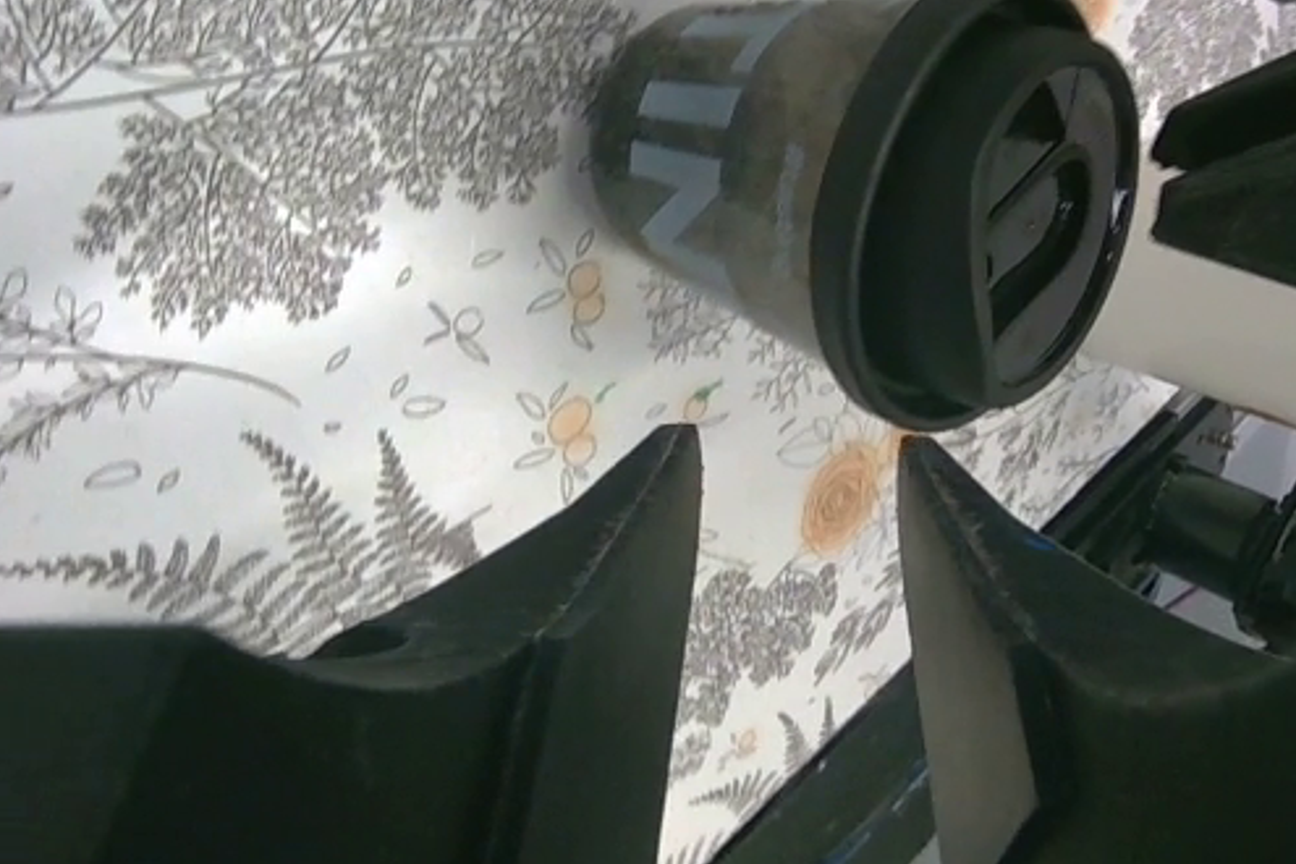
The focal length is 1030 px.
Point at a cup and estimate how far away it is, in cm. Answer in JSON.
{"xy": [896, 176], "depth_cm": 16.6}
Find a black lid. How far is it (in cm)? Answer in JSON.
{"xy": [985, 161], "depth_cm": 16.5}
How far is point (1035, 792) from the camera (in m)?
0.06
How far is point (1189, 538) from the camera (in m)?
0.56
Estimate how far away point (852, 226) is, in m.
0.17
